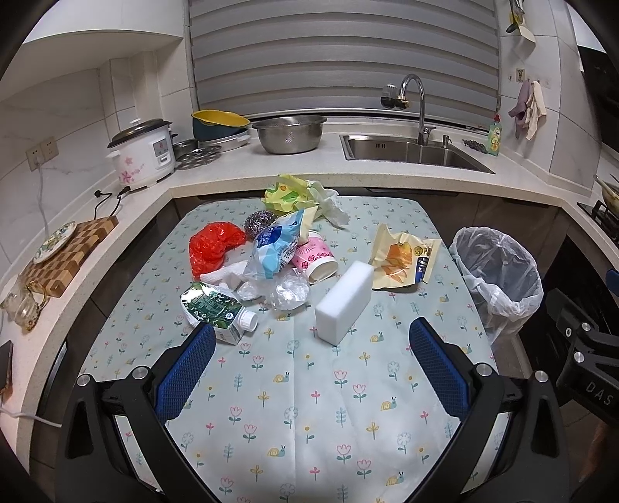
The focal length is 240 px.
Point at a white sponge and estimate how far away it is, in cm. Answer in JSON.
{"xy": [340, 308], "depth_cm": 26.8}
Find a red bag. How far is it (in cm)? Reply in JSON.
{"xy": [218, 238], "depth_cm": 42.3}
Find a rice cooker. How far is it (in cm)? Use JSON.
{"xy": [142, 156], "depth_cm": 60.6}
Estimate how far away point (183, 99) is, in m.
0.938
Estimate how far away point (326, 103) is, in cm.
100.2
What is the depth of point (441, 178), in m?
0.585
